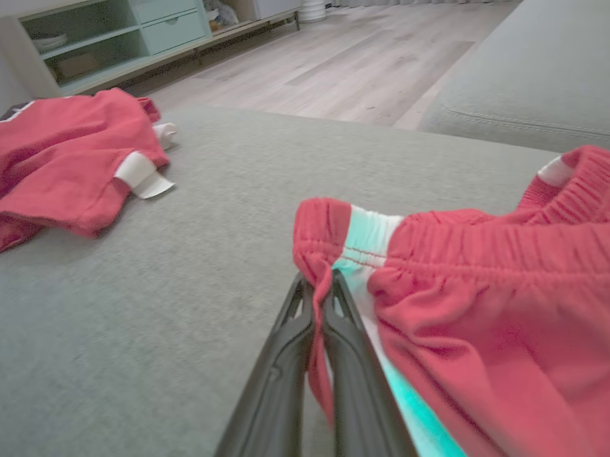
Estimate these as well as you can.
### What's the distance between the surface at (451, 35) and the surface at (231, 191)?
2.29 m

### How far into the scene is the surface at (365, 71), counting from the camera?
1.67 m

### Which is closer to the camera if you compare the surface at (340, 30) and the surface at (106, 377)?
The surface at (106, 377)

### Where along the depth axis is the surface at (451, 35), counting from the camera?
1.97 m

### Please verify whether the lens is less than 1.2 m from the surface at (159, 89). Write 1 for yes and 0 for no.
0

### Depth of the surface at (293, 183) from the viewer?
0.23 m

### What's the depth of the surface at (231, 191) in this frame?
0.24 m

